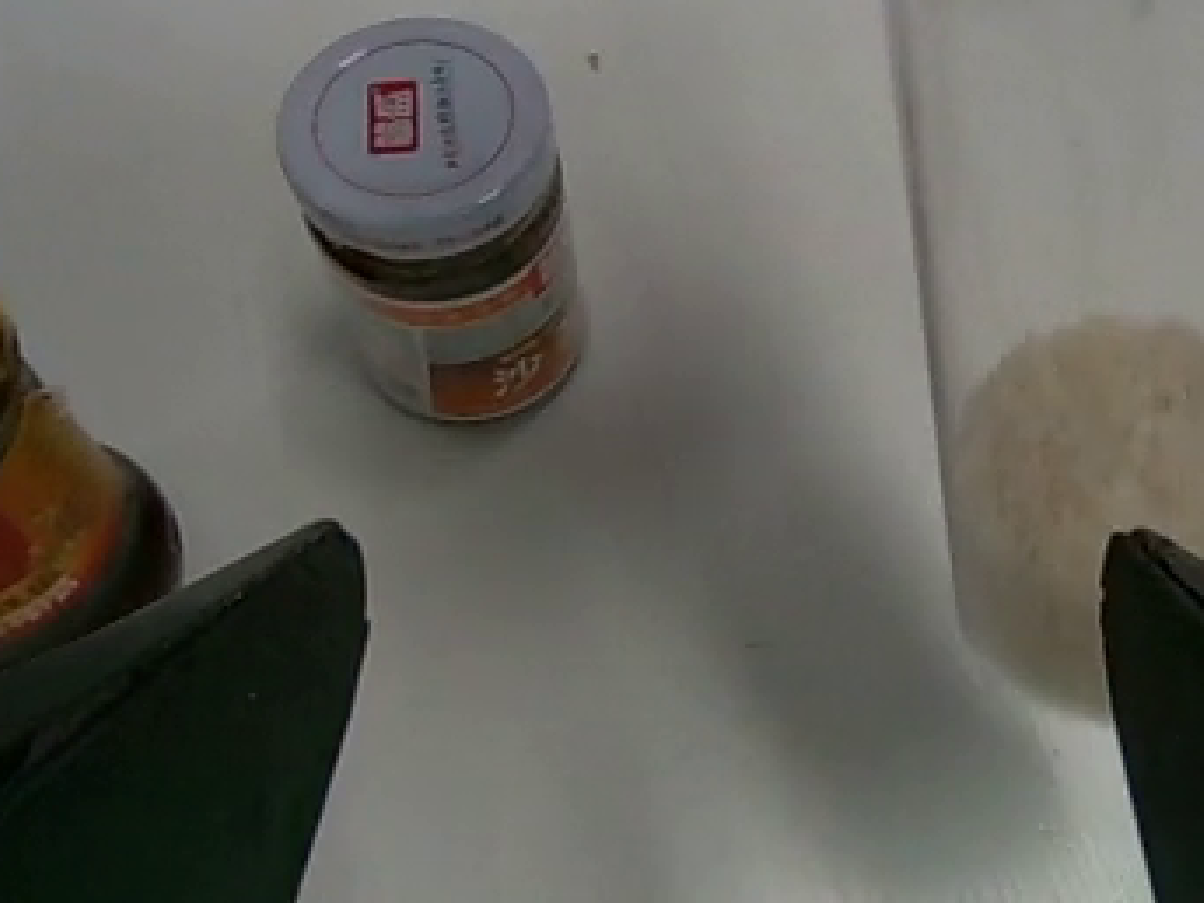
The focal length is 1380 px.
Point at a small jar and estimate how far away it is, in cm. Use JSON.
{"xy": [418, 124], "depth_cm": 30.5}
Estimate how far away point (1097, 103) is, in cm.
16.2
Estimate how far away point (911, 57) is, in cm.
17.5
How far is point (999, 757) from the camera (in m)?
0.34
